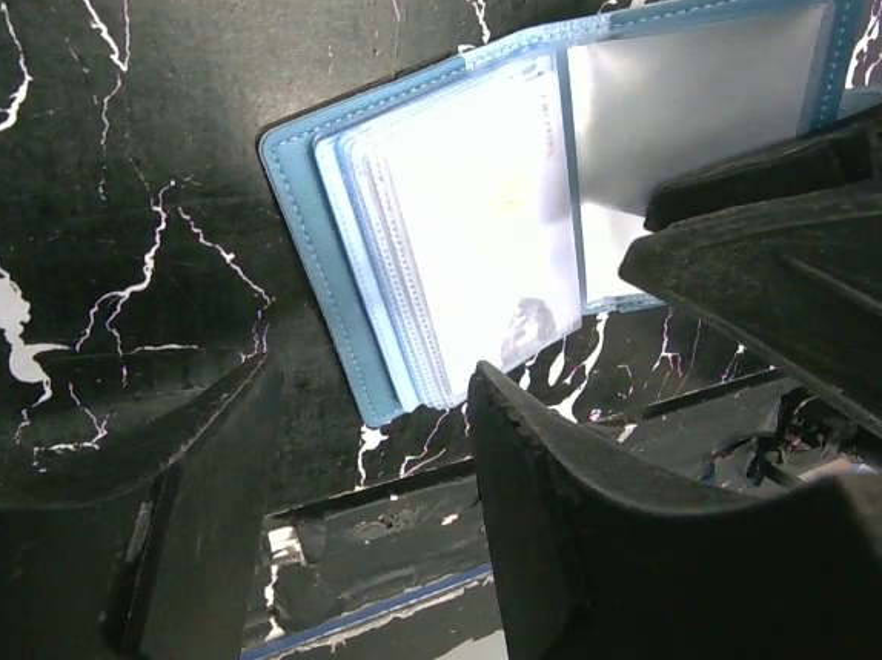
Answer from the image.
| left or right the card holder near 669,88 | right |
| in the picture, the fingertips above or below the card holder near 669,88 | below |
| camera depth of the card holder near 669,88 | 16.1cm |
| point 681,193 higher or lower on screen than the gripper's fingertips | higher |
